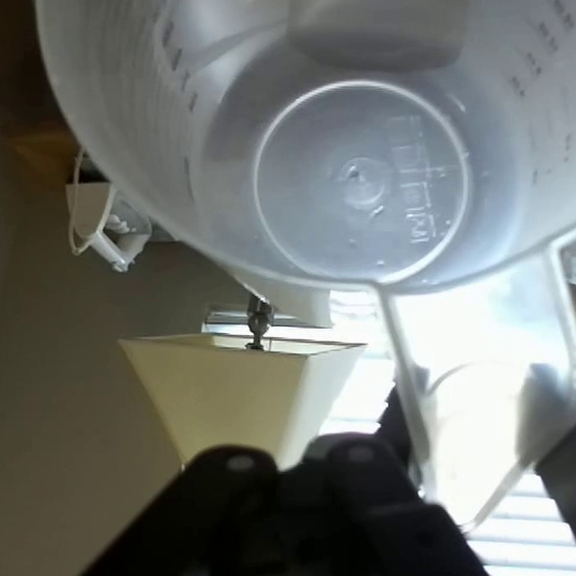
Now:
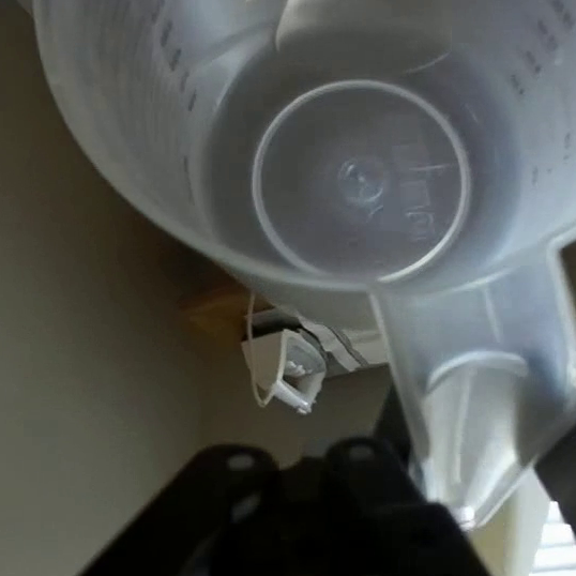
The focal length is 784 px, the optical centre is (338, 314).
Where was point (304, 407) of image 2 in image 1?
[121, 265]
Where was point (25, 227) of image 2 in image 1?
out of view
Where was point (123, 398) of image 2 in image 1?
out of view
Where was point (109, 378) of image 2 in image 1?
out of view
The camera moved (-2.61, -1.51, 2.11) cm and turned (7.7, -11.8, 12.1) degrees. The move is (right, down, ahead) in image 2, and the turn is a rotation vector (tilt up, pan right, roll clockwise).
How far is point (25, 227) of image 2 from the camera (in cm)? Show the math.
In image 1: out of view, so can't triangulate
Estimated depth ≈ 128.9 cm
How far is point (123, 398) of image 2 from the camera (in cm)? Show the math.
In image 1: out of view, so can't triangulate
Estimated depth ≈ 151.2 cm
